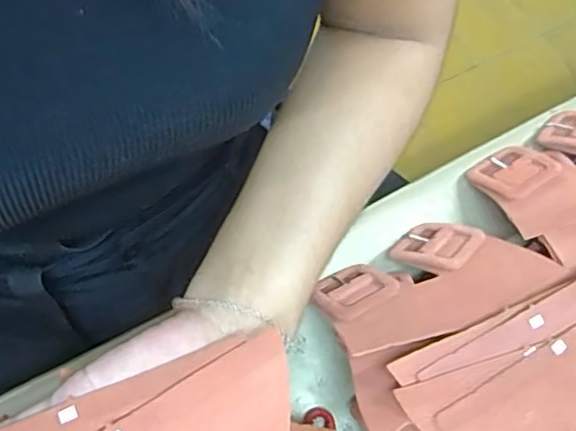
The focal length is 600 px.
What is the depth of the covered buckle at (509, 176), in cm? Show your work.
Edge pixels: (467, 177), (563, 167)
Actual size ≈ 6.8 cm
Size in pixels = √((563 − 467)² + (177 − 167)²) = 97 px
Depth = focal length × actual size / size in pixels = 600 × 6.8 / 97 = 42.1 cm
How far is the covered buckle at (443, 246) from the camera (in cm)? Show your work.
Edge pixels: (388, 255), (485, 237)
Actual size ≈ 6.6 cm
Size in pixels = √((485 − 388)² + (255 − 237)²) = 99 px
Depth = focal length × actual size / size in pixels = 600 × 6.6 / 99 = 40.0 cm
